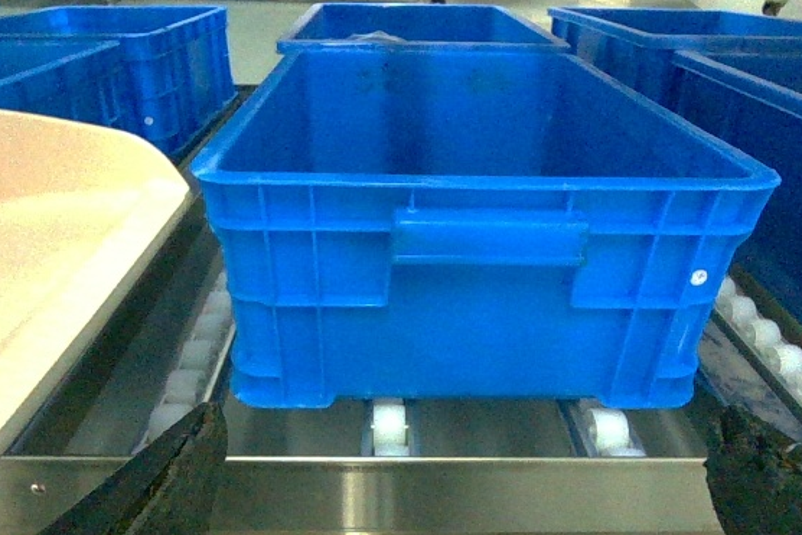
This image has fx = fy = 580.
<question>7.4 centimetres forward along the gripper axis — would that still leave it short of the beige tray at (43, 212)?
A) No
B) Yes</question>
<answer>B) Yes</answer>
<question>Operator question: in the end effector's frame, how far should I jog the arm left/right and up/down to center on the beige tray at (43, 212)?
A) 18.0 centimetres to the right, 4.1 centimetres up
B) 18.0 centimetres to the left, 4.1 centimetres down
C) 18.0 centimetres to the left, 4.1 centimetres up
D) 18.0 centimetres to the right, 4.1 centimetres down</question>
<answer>B) 18.0 centimetres to the left, 4.1 centimetres down</answer>
